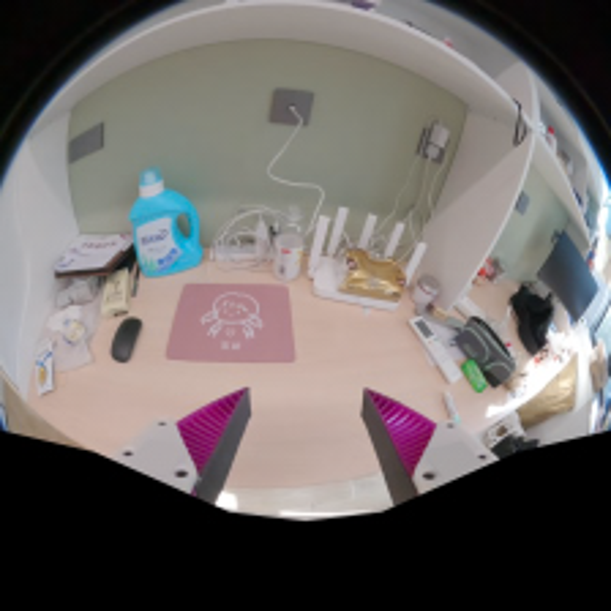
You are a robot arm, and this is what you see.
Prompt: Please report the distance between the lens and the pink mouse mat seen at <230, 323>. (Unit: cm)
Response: 48.7 cm from the camera.

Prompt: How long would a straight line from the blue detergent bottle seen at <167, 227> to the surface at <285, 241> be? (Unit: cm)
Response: Approximately 27.7 cm.

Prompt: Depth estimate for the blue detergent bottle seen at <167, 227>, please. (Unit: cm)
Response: The depth is 45.7 cm.

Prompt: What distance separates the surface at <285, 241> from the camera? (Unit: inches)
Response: Depth: 20.4 in.

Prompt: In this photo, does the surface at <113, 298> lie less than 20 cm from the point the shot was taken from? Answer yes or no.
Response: No

